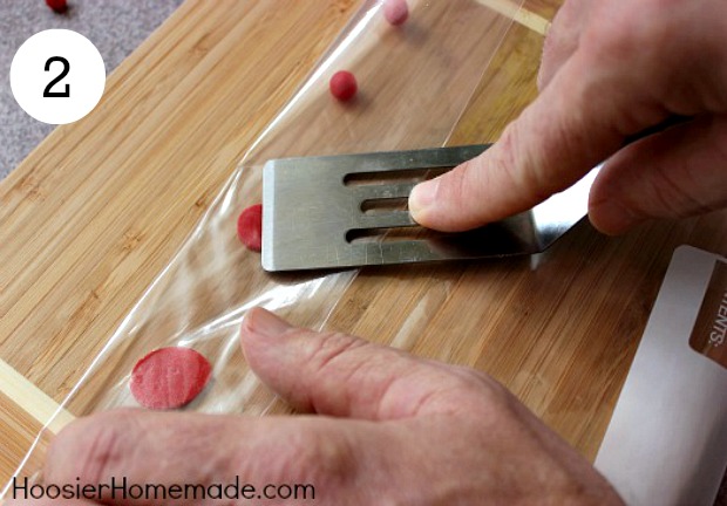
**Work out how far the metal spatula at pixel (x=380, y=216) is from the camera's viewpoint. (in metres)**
0.37 metres from the camera.

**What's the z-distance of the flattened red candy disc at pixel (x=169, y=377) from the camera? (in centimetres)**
Somewhere near 35 centimetres.

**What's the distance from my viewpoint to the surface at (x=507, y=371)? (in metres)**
Looks like 0.36 metres.

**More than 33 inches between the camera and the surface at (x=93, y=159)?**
No.

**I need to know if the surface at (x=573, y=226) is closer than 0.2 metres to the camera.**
No.

